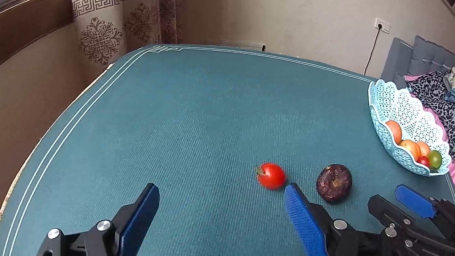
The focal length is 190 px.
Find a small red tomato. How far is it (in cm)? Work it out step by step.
Location: (271, 175)
Edge pixels: (256, 176), (287, 176)
Apparent span = 287 - 256 = 31 px
True span: about 3.0 cm
Distance = focal length * true span / apparent span = 190 * 3.0 / 31 = 18.4 cm
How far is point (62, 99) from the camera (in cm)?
42.1
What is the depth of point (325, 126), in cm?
25.9
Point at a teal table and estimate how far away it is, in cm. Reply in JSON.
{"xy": [191, 118], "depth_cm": 25.0}
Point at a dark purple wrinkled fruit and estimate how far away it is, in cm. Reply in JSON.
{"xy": [334, 182], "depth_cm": 16.8}
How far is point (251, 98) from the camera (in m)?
0.29
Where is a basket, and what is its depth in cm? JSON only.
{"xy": [383, 96], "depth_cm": 27.6}
